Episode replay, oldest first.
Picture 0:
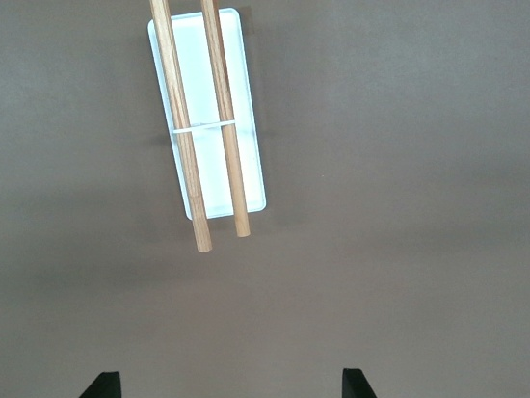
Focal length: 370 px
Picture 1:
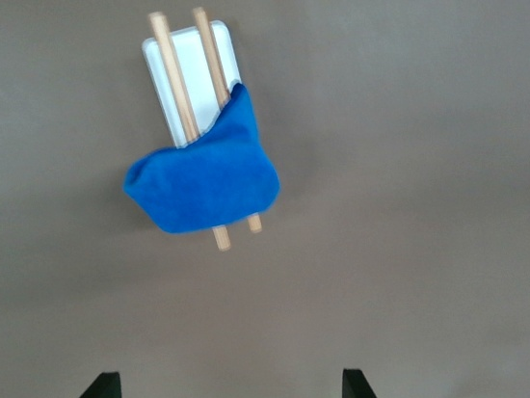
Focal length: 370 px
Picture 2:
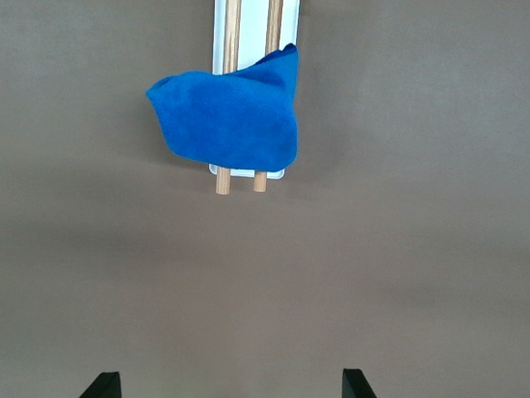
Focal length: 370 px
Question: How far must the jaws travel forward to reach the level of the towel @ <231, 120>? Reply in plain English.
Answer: Something like 8.1 inches.

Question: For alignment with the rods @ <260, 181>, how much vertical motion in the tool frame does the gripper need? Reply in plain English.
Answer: That's 4.0 inches up, gripper frame.

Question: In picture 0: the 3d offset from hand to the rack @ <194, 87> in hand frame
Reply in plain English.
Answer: The rack @ <194, 87> is 2.6 inches to the left, 8.5 inches up and 12.1 inches forward.

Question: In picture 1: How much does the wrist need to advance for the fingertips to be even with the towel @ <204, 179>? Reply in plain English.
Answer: Roughly 8.0 inches ahead of the tips.

